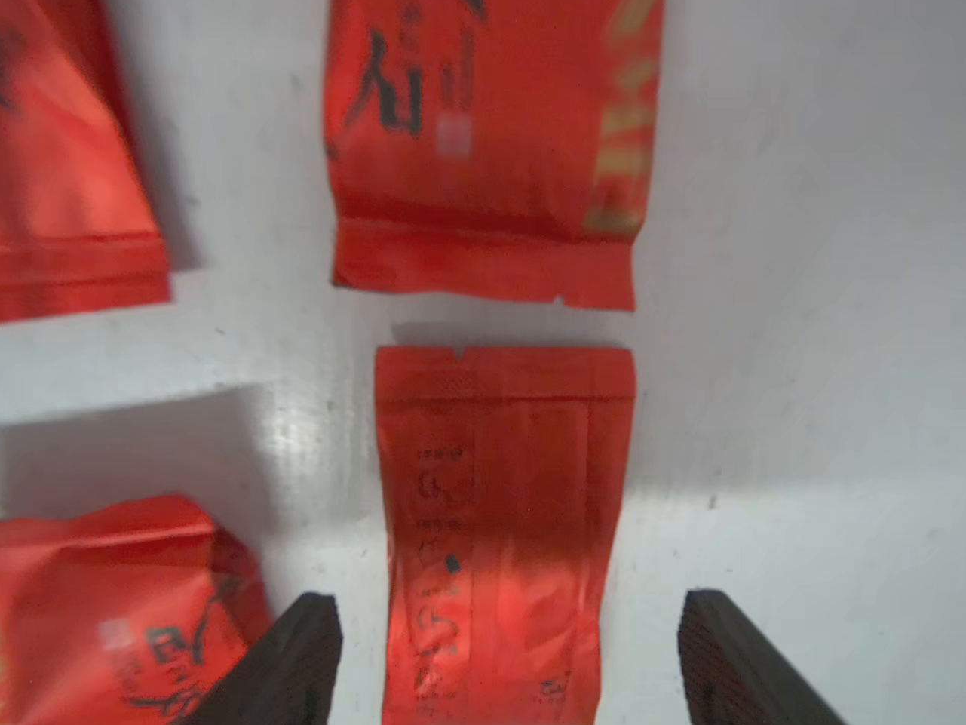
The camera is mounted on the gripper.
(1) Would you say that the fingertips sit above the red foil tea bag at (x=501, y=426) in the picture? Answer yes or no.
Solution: no
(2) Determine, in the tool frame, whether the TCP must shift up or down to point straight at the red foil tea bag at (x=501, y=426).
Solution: up
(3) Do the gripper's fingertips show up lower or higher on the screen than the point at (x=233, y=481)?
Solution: lower
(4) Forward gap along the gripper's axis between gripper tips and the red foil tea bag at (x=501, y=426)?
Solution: 2.1 centimetres
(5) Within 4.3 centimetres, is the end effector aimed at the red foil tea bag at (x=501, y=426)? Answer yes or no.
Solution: yes
